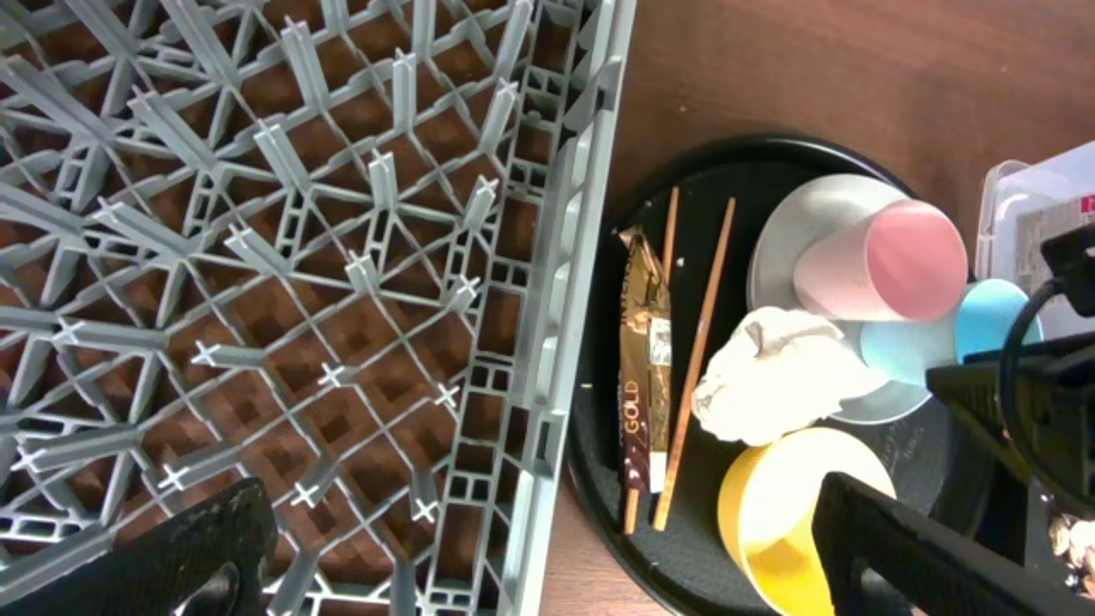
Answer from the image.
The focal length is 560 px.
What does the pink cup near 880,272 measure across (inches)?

2.7 in

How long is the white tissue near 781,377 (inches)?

Looks like 4.3 in.

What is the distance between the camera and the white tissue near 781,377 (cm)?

I'd estimate 35.2 cm.

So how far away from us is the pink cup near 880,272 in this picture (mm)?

The pink cup near 880,272 sits about 334 mm away.

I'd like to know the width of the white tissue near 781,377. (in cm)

7.7 cm or so.

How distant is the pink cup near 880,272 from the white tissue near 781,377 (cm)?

Roughly 8.6 cm in a straight line.

